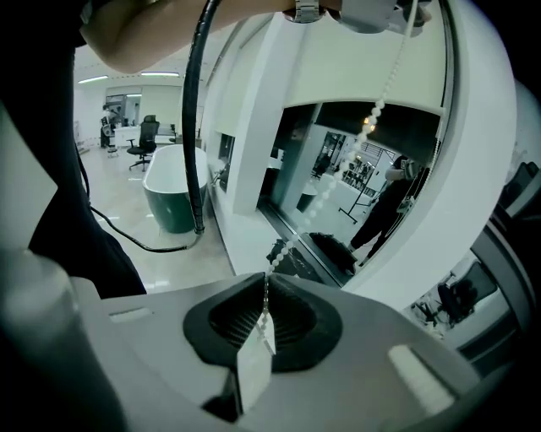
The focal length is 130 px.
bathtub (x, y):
(173, 211)
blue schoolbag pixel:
not in the image
